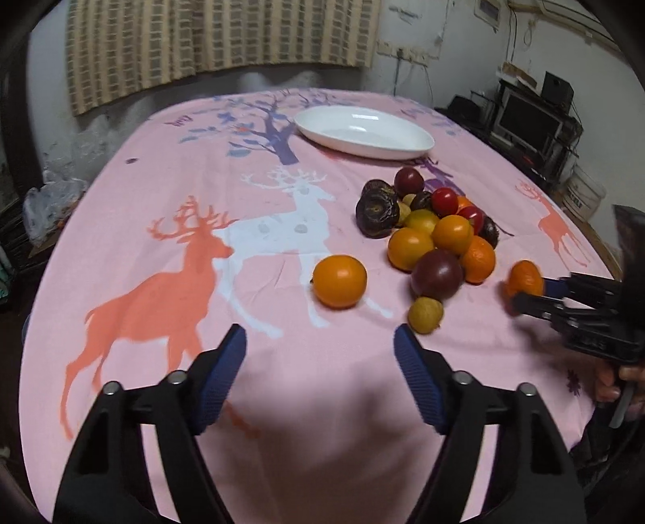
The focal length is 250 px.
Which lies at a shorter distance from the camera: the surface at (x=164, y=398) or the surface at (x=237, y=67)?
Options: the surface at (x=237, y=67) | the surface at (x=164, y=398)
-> the surface at (x=164, y=398)
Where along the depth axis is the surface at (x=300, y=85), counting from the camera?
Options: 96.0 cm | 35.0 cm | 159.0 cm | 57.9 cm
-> 96.0 cm
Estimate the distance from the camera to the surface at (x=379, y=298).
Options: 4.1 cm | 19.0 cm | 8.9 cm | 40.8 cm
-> 19.0 cm
